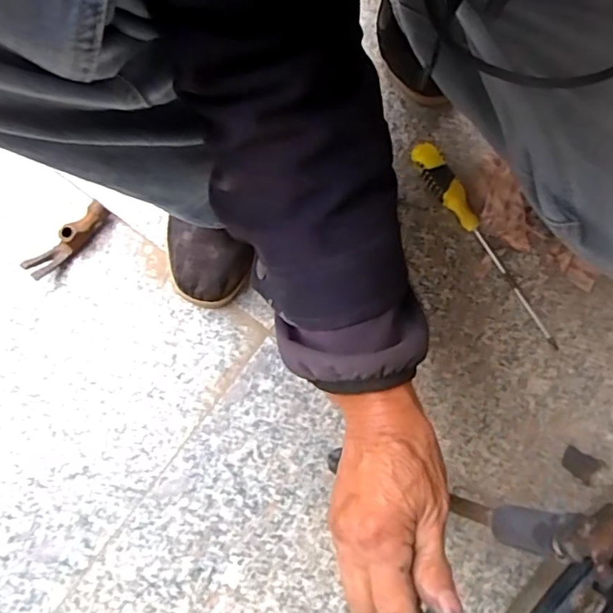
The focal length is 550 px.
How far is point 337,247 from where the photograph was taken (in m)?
0.31

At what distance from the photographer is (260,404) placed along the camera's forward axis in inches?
21.95

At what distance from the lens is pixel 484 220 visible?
0.57 metres

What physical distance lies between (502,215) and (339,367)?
1.076 ft

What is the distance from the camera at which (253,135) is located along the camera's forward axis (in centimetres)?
28.8

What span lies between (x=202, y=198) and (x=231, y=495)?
283 mm

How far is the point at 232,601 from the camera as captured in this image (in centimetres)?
52.4

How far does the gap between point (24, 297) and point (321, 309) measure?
40.1 centimetres

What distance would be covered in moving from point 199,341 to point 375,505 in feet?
1.01

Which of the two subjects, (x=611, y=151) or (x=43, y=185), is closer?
(x=611, y=151)

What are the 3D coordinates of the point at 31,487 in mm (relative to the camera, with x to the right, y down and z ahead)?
(-262, 170, 548)

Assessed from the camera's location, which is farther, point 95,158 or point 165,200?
point 165,200

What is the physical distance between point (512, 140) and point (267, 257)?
0.27 m

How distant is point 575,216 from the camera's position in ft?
1.37

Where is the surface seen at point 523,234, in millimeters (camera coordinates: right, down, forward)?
(218, -74, 544)

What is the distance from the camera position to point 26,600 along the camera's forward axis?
52.6 cm

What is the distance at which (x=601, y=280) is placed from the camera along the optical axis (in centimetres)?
57.6

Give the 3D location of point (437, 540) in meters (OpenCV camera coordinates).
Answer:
(0.074, 0.129, 0.319)

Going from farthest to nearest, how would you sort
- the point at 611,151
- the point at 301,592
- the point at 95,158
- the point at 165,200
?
1. the point at 301,592
2. the point at 165,200
3. the point at 611,151
4. the point at 95,158

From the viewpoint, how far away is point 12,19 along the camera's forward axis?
7.72 inches

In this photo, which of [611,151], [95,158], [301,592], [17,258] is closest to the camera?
[95,158]

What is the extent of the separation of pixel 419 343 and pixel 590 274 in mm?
329
